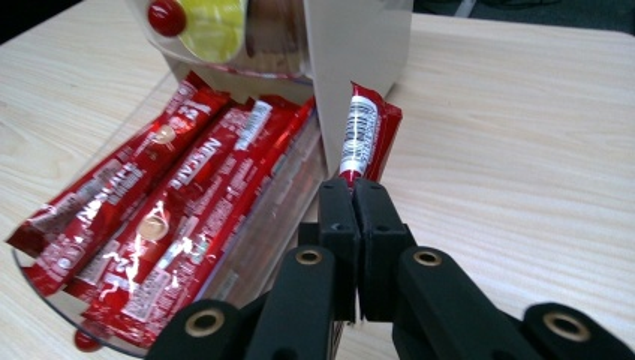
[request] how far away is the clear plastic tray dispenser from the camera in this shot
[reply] Relative to the camera, the clear plastic tray dispenser sits at a depth of 16.2 cm.
